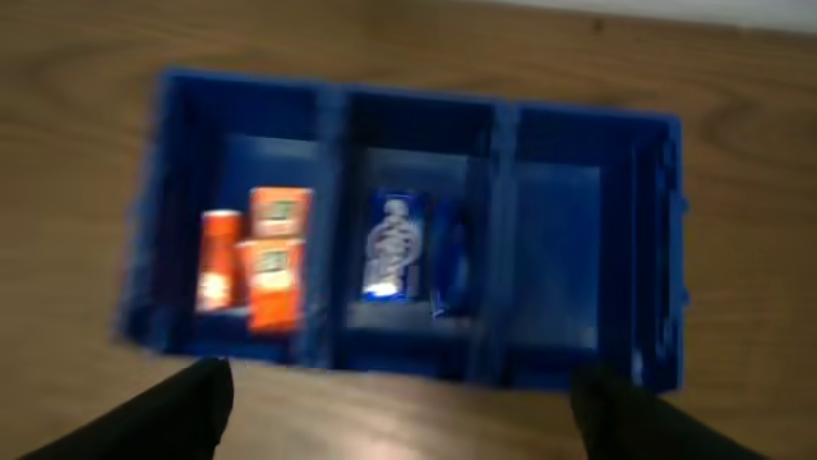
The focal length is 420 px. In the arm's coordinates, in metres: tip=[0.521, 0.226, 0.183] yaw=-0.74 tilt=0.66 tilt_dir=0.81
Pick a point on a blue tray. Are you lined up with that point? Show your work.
Blue tray: pixel (559, 173)
Spot straight below the gripper: (402, 324)
Gap right in the picture ≈ 0.114 m
Gap up in the picture ≈ 0.114 m
Picture right, in the arm's axes = (cos(yaw), sin(yaw)) = (cos(-0.74), sin(-0.74)) = (0.738, -0.674)
Picture up, in the arm's axes = (-sin(yaw), cos(yaw)) = (0.674, 0.738)
Move = gap right × picture right + gap up × picture up = 0.114 × (0.738, -0.674) + 0.114 × (0.674, 0.738) = (0.161, 0.007) m
Goal = tip + move = (0.521, 0.226) + (0.161, 0.007) = (0.682, 0.233) m
Distance to move = √(0.161² + 0.007²) = 0.161 m
Lined up (within 0.02 m)? 0.161 ≥ 0.02, so no
